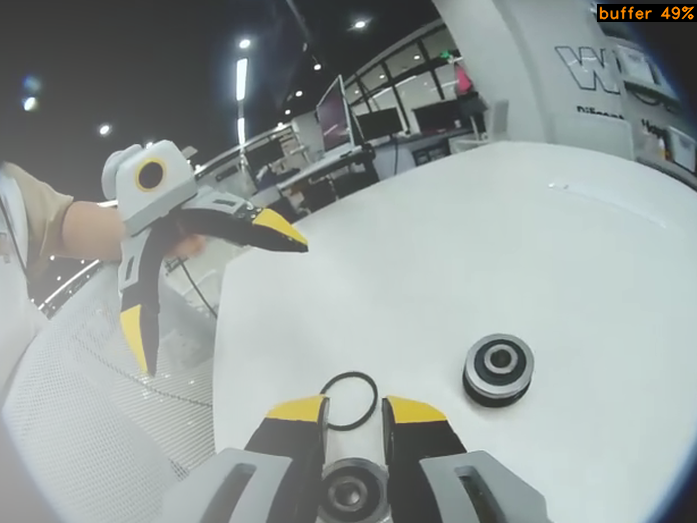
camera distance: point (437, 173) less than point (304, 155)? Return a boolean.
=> true
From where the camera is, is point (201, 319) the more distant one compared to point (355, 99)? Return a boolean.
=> false
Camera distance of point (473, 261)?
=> ~21.4 centimeters
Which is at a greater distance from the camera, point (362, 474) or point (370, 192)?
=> point (370, 192)
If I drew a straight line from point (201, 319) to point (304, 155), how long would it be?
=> ~418.7 centimeters
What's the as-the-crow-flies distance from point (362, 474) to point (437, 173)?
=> ~63.0 centimeters
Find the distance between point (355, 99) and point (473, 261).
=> ~481.3 centimeters
